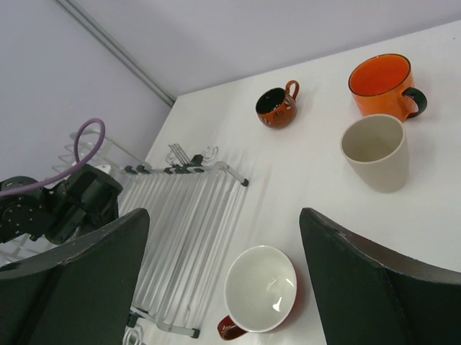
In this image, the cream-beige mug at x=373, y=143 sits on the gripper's right.
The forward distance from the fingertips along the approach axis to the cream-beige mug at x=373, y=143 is 22 cm.
